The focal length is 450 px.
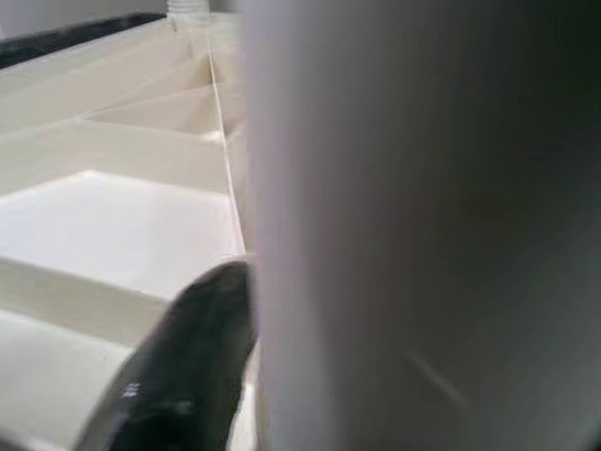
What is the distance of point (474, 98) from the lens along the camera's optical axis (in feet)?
0.17

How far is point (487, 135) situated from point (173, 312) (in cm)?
5.5

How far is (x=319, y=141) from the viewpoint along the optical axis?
7.3cm

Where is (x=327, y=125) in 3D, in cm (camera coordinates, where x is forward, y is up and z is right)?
(7.0, 1.6, 0.4)

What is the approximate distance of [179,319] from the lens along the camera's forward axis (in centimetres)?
7.1

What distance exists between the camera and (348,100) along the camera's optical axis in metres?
0.07

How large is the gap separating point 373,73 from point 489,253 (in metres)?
0.03

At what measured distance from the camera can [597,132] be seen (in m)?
0.05

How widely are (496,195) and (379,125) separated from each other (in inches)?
0.70

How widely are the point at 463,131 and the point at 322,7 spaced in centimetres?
3.6

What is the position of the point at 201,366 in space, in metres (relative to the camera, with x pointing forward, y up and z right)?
(0.065, -0.021, -0.014)

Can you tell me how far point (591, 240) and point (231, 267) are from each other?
62 millimetres

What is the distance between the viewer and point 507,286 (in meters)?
0.06

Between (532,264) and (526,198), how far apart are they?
0.01 meters

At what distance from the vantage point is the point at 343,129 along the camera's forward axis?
0.07 metres

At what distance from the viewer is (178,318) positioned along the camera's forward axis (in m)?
0.07

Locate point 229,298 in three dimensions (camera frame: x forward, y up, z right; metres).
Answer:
(0.078, -0.013, -0.012)

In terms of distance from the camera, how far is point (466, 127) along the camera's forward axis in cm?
5.4
